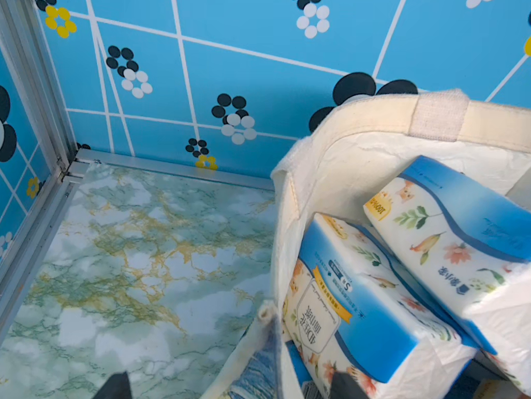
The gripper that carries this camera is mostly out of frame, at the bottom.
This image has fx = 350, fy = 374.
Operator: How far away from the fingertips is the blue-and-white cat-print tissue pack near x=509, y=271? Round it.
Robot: 19 cm
